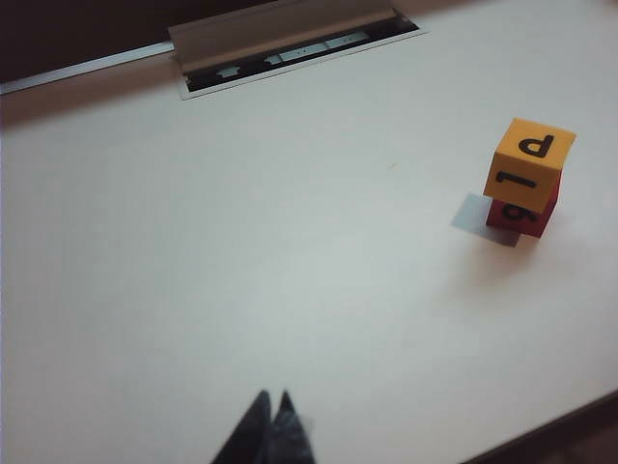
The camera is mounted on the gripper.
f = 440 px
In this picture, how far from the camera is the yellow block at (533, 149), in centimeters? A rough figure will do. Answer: about 35 centimeters
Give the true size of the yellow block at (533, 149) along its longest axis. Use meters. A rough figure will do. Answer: about 0.07 meters
